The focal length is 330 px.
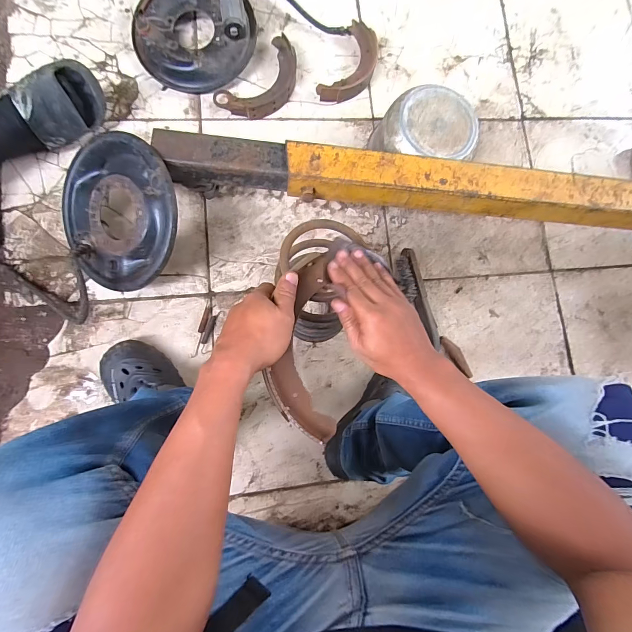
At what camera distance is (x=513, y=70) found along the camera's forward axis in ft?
2.795

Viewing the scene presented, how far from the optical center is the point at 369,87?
2.621 ft

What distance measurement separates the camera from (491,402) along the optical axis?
0.317 metres

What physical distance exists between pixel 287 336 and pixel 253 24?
77.8cm

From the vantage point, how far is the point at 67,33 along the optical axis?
724 millimetres

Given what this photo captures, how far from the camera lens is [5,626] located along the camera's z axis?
0.640 ft

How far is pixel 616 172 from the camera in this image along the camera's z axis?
0.860 m

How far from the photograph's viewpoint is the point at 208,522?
0.245 metres

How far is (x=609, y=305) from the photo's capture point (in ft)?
2.663

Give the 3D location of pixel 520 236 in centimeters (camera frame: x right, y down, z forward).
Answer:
(50.0, -19.4, 80.9)

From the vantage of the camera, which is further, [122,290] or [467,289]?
[467,289]

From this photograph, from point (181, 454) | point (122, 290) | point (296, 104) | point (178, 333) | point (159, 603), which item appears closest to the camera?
point (159, 603)

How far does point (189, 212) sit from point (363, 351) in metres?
0.545

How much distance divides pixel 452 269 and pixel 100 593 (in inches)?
30.70

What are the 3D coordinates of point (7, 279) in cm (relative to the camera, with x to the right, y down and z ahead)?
(-60.7, -7.2, 65.2)

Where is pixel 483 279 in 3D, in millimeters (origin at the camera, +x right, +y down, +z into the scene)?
(397, -86, 781)

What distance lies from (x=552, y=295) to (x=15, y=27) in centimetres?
134.3

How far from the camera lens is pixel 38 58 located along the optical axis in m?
0.717

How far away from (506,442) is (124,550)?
0.307 metres

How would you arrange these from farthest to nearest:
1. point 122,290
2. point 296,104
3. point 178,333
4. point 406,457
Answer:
point 296,104, point 178,333, point 122,290, point 406,457

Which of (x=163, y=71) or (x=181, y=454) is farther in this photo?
(x=163, y=71)

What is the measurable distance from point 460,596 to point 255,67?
0.996 meters

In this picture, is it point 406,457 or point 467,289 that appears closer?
point 406,457
